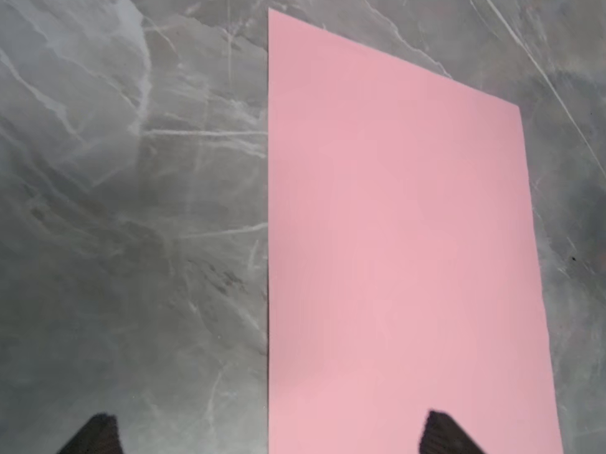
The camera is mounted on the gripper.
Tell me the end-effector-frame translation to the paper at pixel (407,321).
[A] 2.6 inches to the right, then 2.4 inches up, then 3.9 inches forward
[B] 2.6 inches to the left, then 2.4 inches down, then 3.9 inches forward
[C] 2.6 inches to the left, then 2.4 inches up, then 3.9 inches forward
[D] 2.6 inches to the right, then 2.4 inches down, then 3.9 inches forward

[D]

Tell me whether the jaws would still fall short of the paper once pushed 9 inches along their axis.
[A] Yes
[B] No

[B]

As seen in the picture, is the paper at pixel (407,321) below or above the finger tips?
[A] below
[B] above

[B]

